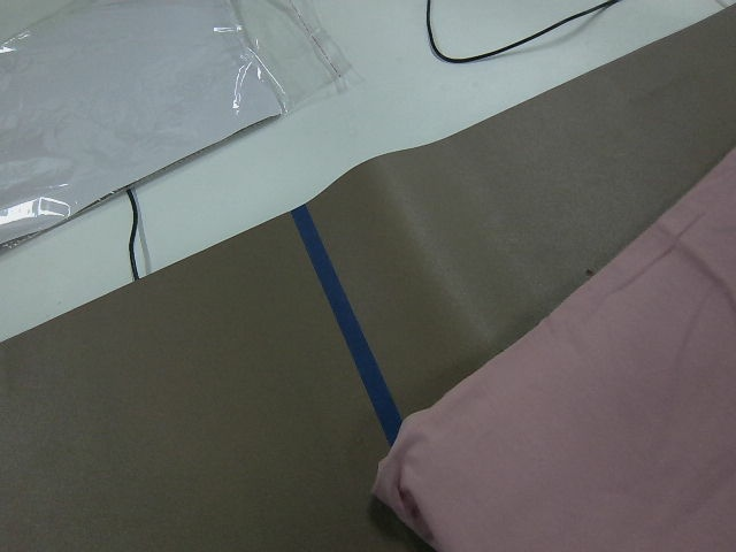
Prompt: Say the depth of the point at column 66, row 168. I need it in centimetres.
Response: Around 52.8 centimetres.

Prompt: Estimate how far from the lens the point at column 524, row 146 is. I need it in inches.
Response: That's 12.2 inches.

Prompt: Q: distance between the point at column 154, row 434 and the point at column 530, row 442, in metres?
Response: Around 0.184 metres.

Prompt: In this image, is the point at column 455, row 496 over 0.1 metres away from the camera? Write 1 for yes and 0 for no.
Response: 1

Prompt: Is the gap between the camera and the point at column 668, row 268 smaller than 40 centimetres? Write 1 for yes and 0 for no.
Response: 1

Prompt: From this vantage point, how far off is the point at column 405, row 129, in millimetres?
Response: Roughly 476 millimetres from the viewpoint.

